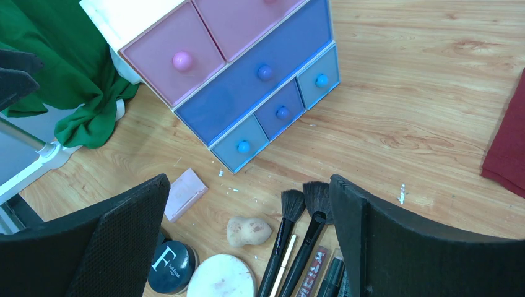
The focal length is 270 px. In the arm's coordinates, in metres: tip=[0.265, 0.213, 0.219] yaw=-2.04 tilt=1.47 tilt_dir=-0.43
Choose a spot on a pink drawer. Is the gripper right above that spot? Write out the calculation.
Pink drawer: at (174, 55)
Spot straight below the gripper: (310, 257)
Gap right in the image ≈ -0.079 m
Gap up in the image ≈ 0.142 m
Image right, in the arm's axes = (cos(yaw), sin(yaw)) = (cos(-2.04), sin(-2.04)) = (-0.452, -0.892)
Image up, in the arm's axes = (-sin(yaw), cos(yaw)) = (0.892, -0.452)
Move = gap right * image right + gap up * image up = -0.079 * (-0.452, -0.892) + 0.142 * (0.892, -0.452) = (0.162, 0.006) m
Target = tip + move = (0.265, 0.213) + (0.162, 0.006) = (0.427, 0.219) m
Length of the move = sqrt(0.162^2 + 0.006^2) = 0.162 m
Lined up (within 0.02 m)? 0.162 >= 0.02, so no
